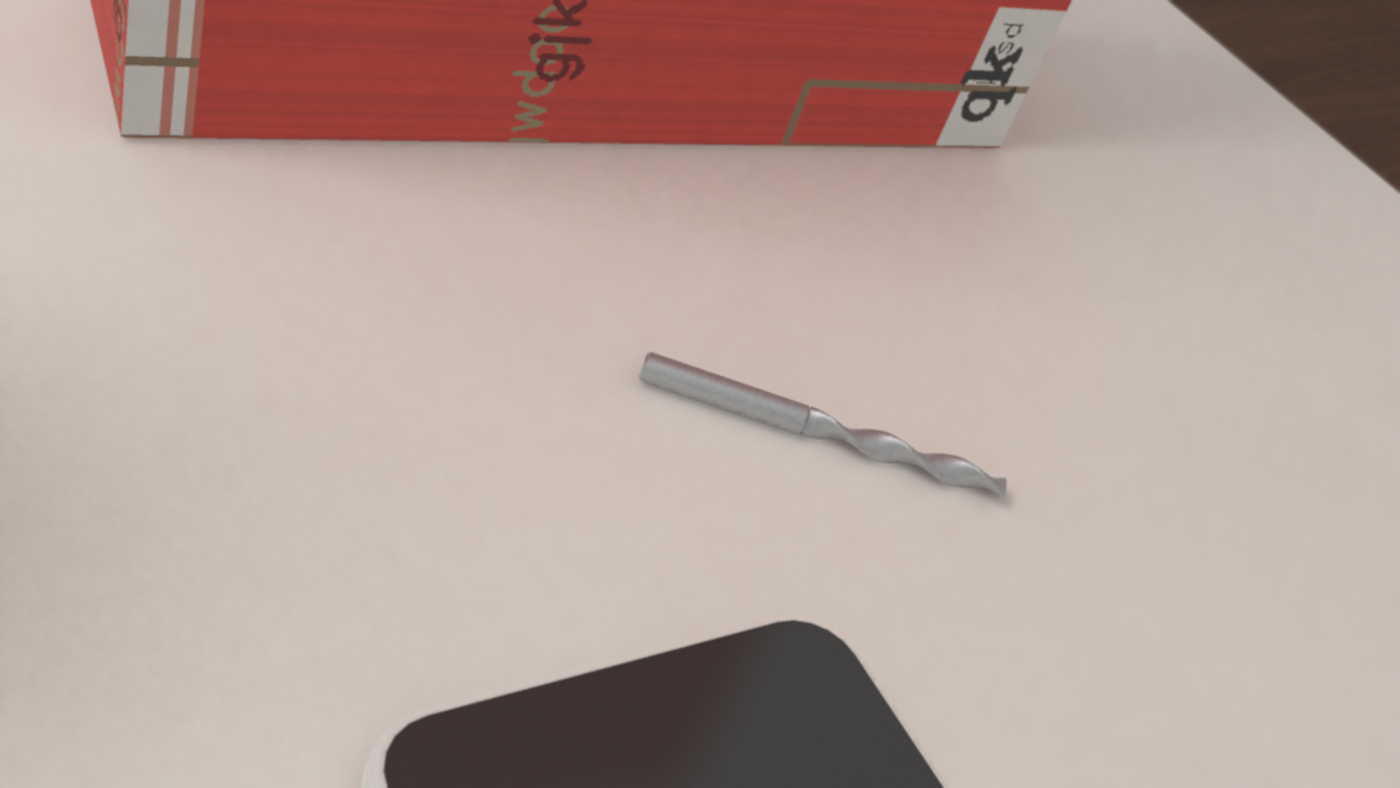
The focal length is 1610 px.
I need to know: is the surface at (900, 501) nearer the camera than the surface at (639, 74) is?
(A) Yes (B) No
(A) Yes

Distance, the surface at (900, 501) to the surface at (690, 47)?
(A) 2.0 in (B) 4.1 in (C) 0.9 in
(B) 4.1 in

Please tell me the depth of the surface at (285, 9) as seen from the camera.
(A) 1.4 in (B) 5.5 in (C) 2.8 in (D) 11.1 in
(D) 11.1 in

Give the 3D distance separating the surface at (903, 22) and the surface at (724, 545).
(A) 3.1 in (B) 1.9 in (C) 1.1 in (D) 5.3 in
(D) 5.3 in

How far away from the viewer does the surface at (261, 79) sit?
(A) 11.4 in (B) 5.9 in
(A) 11.4 in

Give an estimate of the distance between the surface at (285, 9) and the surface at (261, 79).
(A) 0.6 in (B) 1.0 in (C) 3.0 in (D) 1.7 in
(A) 0.6 in

